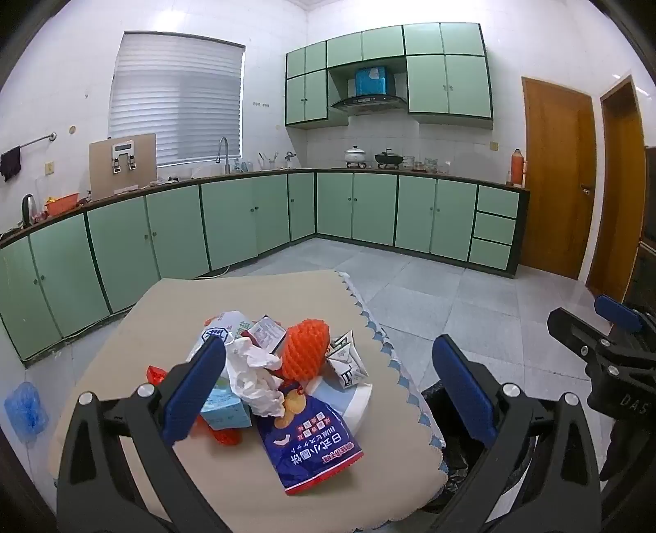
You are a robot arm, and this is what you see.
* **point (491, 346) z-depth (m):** 1.1
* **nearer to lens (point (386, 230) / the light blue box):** light blue box
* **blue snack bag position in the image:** (308, 443)
